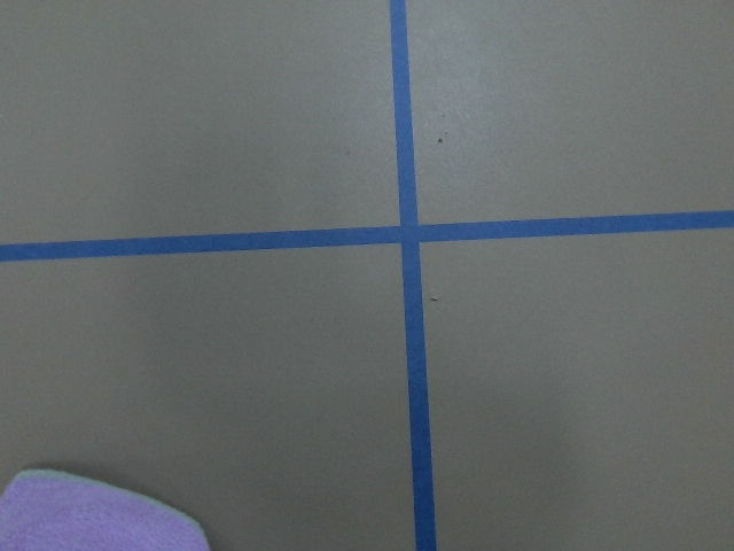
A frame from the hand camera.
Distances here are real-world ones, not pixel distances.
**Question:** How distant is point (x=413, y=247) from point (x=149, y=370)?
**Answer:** 15.7 centimetres

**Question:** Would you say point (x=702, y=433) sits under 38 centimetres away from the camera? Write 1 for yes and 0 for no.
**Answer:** 1

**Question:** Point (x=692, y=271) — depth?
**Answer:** 28.7 centimetres

